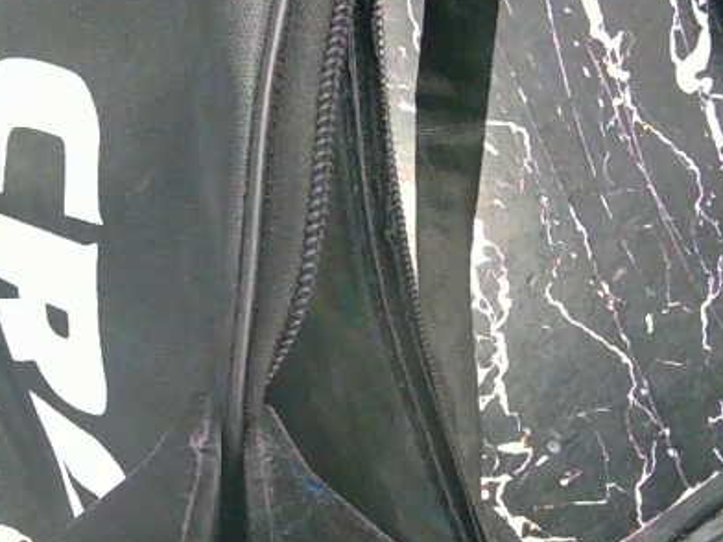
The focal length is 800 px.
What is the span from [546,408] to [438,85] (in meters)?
0.147

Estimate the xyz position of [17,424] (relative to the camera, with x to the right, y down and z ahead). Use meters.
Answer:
(-0.127, 0.057, 0.278)

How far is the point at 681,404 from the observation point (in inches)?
15.33

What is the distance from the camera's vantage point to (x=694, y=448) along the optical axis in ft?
1.301

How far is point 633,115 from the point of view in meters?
0.356

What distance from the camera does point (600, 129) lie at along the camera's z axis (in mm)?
351

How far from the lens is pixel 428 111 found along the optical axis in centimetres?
32.2

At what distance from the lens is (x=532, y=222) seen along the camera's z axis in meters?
0.346

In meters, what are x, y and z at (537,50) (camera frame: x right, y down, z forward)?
(0.068, -0.087, 0.336)

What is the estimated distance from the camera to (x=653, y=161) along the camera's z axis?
36.3 centimetres

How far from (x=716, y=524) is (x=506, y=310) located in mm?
170

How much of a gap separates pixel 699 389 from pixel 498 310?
0.115m

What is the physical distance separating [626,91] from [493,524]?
193mm

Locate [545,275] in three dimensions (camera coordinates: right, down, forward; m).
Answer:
(0.075, 0.003, 0.352)

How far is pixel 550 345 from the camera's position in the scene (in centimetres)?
35.9

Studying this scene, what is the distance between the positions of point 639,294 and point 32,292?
258 millimetres

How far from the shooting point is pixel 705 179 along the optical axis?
1.230 feet
